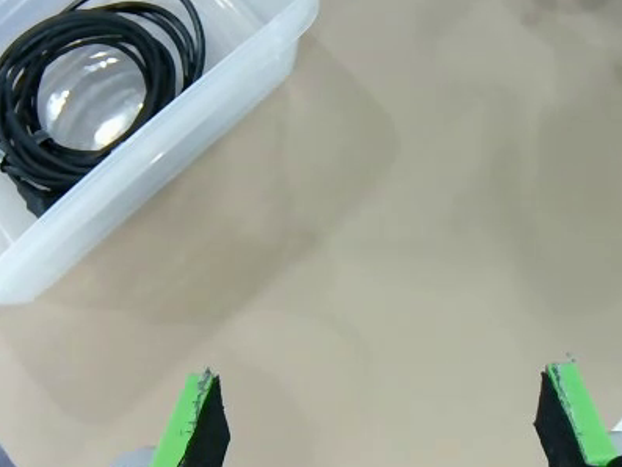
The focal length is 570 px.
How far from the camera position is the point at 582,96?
43.3 cm

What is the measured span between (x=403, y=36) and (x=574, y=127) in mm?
161

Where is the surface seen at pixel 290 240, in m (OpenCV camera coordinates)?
(-0.015, 0.005, 0.413)

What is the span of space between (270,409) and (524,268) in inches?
8.44

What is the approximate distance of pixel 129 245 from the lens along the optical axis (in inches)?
16.33

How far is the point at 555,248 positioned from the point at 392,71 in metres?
0.191

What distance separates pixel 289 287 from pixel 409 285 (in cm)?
8.7

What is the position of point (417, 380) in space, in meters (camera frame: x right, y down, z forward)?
(0.075, 0.105, 0.392)

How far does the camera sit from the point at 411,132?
0.428m

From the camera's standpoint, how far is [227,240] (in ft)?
1.359

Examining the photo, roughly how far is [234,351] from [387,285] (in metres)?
0.120

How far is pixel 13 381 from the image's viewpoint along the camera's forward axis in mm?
396

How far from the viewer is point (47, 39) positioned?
396mm

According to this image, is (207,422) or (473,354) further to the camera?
(473,354)

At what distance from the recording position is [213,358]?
1.305 ft

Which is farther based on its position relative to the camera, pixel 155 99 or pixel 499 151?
pixel 499 151

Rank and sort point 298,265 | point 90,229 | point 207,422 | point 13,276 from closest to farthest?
point 207,422, point 13,276, point 90,229, point 298,265

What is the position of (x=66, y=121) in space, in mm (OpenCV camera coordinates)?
(-199, -88, 424)

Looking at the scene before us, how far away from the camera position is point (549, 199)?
41.5cm

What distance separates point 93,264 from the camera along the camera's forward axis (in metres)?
0.413

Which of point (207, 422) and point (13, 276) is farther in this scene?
point (13, 276)

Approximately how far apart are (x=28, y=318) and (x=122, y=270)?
0.090 metres

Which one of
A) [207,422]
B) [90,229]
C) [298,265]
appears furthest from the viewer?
[298,265]
